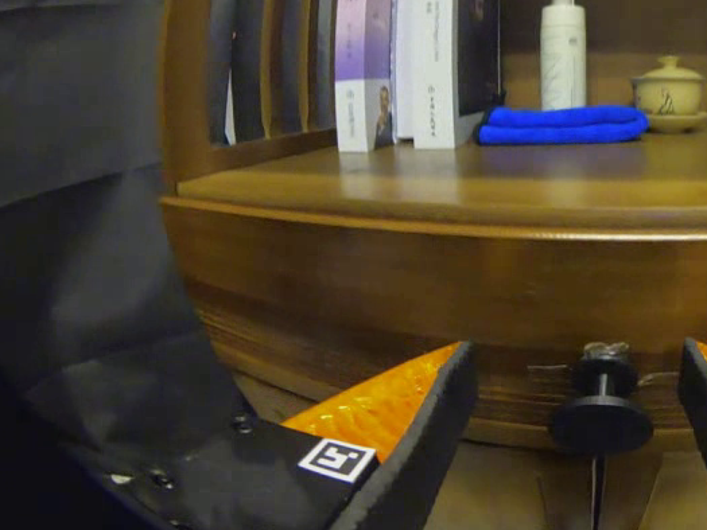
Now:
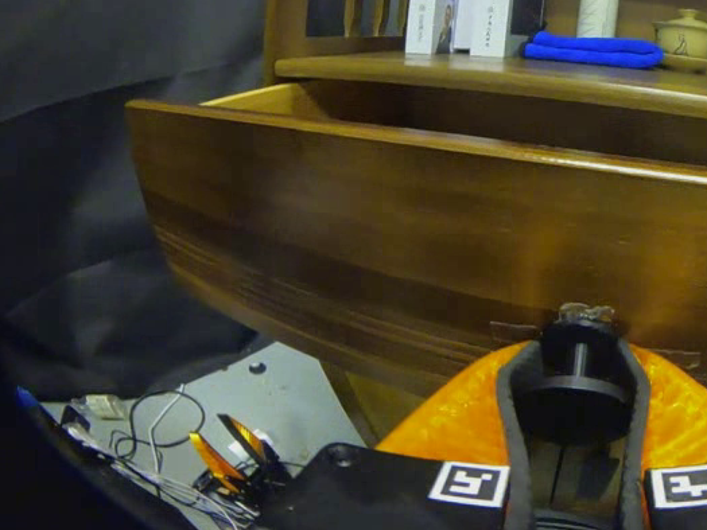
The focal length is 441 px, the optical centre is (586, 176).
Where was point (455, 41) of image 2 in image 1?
[398, 129]
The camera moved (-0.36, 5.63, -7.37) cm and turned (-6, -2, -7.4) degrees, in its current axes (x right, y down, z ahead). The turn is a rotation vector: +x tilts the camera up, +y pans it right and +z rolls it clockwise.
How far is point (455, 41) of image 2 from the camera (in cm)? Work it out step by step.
Match in image 1: (398, 129)
Lens distortion: too large to triangulate
Depth by eye ≈ 43.1 cm
